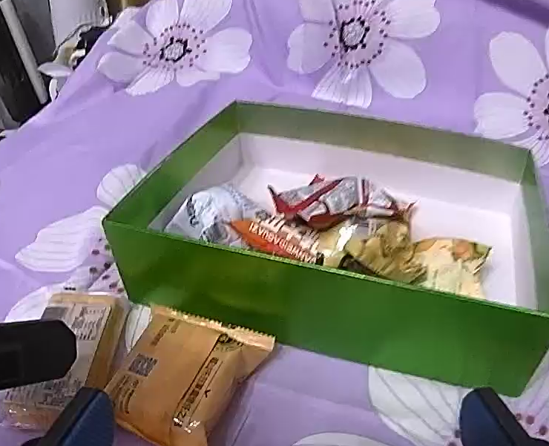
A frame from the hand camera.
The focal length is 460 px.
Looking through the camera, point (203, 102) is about 571 mm away.
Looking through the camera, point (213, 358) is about 230 mm away.
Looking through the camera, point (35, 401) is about 217 mm away.
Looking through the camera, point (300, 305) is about 245 mm away.
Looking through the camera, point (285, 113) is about 402 mm away.
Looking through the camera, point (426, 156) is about 376 mm away.
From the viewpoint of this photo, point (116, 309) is 285 mm away.
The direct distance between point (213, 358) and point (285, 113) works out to 245 mm.
